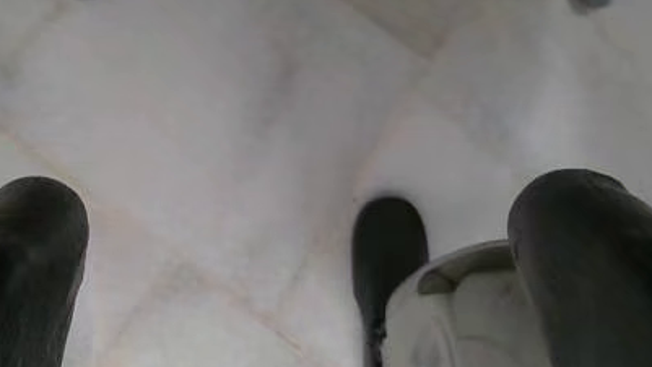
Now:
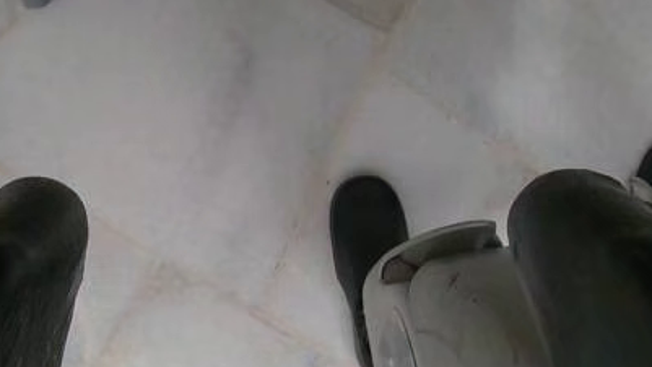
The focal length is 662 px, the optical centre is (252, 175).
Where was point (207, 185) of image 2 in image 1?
[234, 190]
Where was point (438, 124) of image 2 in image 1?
[468, 153]
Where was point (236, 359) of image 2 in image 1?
[244, 366]
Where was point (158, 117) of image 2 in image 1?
[193, 118]
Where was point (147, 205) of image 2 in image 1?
[172, 203]
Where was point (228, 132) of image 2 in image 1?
[260, 140]
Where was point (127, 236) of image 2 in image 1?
[149, 232]
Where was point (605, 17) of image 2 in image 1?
[644, 65]
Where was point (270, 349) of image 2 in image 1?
[279, 360]
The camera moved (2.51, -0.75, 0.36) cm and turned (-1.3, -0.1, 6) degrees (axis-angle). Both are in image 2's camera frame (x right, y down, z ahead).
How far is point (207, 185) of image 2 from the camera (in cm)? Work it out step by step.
Match in image 1: (234, 190)
Lens distortion: small
Corrected for the turn = (234, 190) rotated by (1.3, 0.1, -6) degrees = (236, 177)
Parallax in x = 236 - 207 = 29 px
Pixels from centre = 236 - 252 = -16 px
Depth = (focal length × move right - pixels from centre × move ahead) / parallax = (662 × 2.51 - (-16) × 0.36) / 29 = (1661.62 - (-5.76)) / 29 = 1667.38 / 29 = 57.5 cm
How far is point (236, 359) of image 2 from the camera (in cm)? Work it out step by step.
Match in image 1: (244, 366)
Lens distortion: small
Corrected for the turn = (244, 366) rotated by (1.3, 0.1, -6) degrees = (264, 350)
Parallax in x = 264 - 236 = 28 px
Pixels from centre = 264 - 252 = 12 px
Depth = (focal length × move right - pixels from centre × move ahead) / parallax = (662 × 2.51 - 12 × 0.36) / 28 = (1661.62 - 4.32) / 28 = 1657.3 / 28 = 59.2 cm
